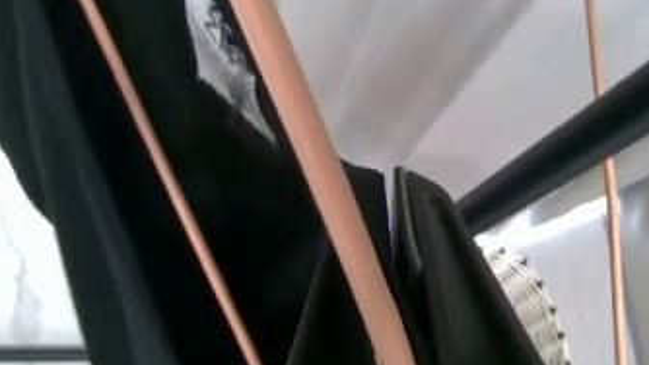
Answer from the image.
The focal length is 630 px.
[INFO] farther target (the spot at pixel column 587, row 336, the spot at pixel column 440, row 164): the spot at pixel column 587, row 336
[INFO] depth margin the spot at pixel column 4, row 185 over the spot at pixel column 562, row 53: 21.3 centimetres
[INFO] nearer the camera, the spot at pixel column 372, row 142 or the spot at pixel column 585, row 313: the spot at pixel column 372, row 142
